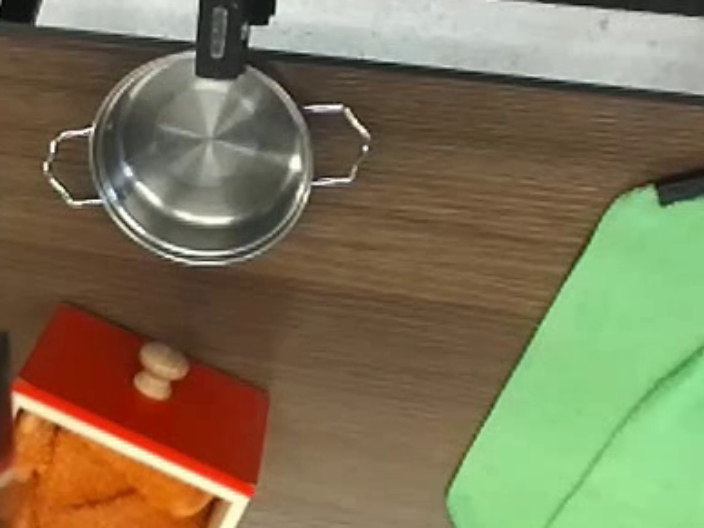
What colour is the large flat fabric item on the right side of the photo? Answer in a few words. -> Light green
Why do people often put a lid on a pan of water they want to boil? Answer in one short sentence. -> A lid traps heat, so the water boils sooner.
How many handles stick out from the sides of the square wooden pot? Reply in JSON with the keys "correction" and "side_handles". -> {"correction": "The pot is round and metal, not square and wooden.", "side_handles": 2}
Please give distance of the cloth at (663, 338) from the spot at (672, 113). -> about 107 mm
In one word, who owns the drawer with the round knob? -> Unknown
